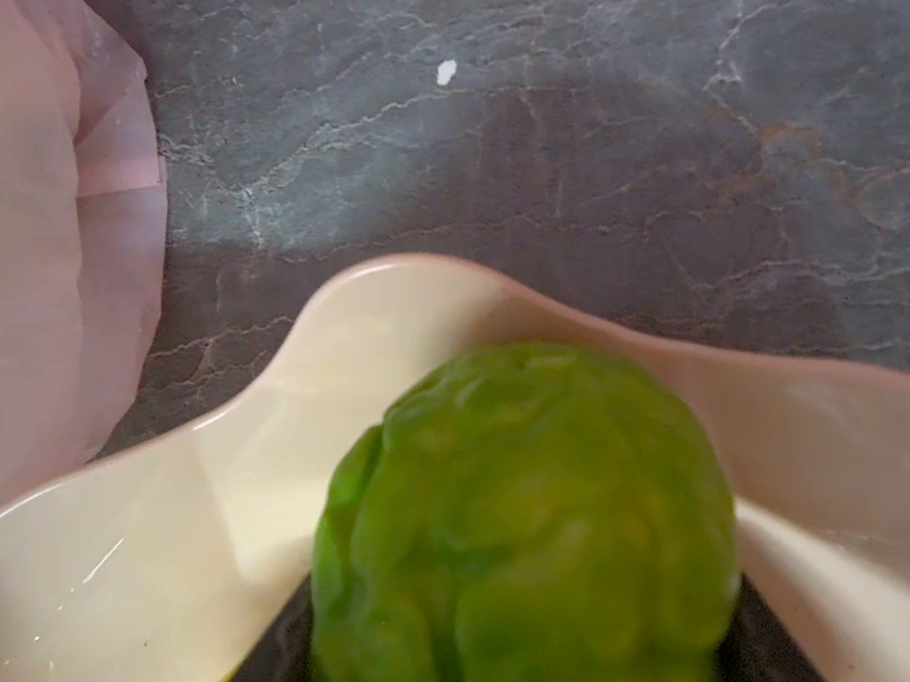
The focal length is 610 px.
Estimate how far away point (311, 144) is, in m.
0.182
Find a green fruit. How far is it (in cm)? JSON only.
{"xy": [528, 571], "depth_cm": 6.9}
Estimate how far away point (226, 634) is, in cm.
15.0
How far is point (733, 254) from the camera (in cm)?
16.6
